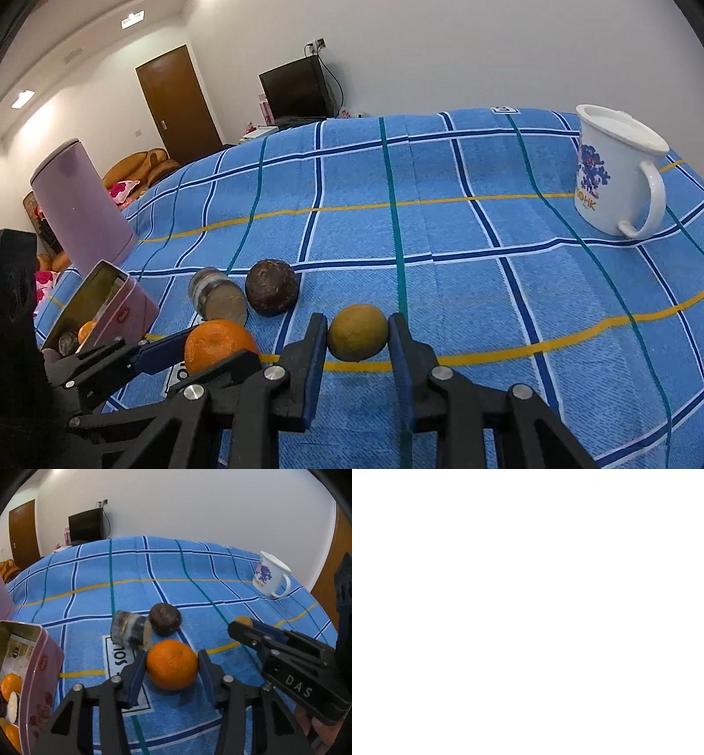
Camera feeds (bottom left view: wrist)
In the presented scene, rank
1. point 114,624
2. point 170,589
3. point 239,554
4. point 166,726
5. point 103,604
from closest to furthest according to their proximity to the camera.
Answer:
1. point 166,726
2. point 114,624
3. point 103,604
4. point 170,589
5. point 239,554

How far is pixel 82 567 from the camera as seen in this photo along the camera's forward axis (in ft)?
0.687

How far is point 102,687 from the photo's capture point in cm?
6.5

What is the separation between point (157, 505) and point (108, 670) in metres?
1.415

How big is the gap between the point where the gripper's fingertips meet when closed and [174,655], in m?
0.031

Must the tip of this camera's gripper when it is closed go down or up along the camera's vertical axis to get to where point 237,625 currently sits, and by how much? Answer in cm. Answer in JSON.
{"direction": "up", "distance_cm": 2.9}

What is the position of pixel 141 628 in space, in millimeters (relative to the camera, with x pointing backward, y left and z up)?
(-123, 29, -8)

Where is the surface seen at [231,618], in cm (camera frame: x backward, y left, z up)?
(-19.8, -9.4, 0.1)

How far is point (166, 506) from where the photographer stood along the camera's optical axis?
3.050 feet

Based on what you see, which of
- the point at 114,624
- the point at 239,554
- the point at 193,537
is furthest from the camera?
the point at 193,537

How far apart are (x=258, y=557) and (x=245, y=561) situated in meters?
0.107

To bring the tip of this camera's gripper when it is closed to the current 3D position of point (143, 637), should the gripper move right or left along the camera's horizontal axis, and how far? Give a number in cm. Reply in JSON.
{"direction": "left", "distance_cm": 2.6}

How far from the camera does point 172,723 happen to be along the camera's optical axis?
9.3 centimetres

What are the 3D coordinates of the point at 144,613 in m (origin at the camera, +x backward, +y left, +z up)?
(-0.182, 0.038, 0.008)

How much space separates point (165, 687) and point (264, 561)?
0.336 m

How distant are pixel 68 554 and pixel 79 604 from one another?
14.8 centimetres

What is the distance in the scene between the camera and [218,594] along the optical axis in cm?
24.2

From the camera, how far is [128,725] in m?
0.086

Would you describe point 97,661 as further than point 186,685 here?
Yes

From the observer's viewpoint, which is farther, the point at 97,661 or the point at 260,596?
the point at 260,596

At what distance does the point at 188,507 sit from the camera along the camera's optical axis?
0.888m

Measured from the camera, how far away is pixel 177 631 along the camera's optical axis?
166 mm

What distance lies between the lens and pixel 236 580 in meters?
0.309

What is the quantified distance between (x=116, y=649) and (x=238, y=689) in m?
0.126

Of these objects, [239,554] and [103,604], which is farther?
[239,554]

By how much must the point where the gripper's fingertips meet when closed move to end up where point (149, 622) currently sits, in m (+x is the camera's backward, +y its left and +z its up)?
(-0.009, 0.024, 0.031)

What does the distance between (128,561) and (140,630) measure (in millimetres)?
187
